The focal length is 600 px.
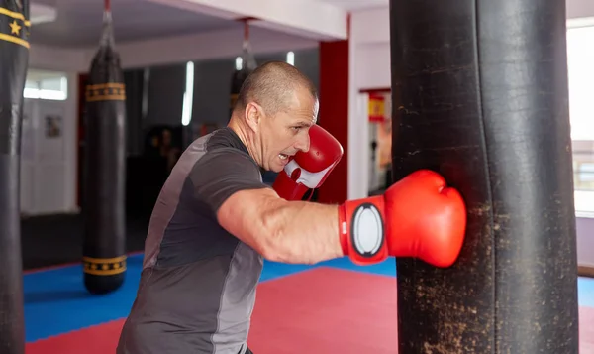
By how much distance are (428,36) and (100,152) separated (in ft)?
12.4

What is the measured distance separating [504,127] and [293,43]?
7203mm

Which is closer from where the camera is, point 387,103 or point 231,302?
point 231,302

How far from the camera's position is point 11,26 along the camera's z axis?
6.99ft

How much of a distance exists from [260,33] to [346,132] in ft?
6.29

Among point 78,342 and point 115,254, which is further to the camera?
point 115,254

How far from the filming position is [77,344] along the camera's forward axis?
335 cm

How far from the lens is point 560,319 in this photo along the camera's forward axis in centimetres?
105

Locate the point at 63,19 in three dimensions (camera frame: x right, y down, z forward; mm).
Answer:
(-3124, -2110, 8008)

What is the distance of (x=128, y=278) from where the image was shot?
17.4 feet

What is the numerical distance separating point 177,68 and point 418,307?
33.4 feet

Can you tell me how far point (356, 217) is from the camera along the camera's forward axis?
1.00m

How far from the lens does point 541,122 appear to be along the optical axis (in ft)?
3.29

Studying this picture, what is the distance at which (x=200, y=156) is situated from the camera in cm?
124

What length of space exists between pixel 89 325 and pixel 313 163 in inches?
94.1

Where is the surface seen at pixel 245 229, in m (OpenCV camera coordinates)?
(-0.09, 0.09, 1.04)

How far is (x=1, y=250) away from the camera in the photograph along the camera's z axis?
81.8 inches

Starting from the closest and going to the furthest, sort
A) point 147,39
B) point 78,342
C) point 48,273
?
point 78,342 < point 48,273 < point 147,39

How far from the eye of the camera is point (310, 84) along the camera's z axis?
1366 millimetres

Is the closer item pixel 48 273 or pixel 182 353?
pixel 182 353

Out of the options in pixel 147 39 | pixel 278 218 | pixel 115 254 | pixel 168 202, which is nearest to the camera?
pixel 278 218

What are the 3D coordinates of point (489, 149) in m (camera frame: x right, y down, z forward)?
(0.32, -0.05, 0.98)

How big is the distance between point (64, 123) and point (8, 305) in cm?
925
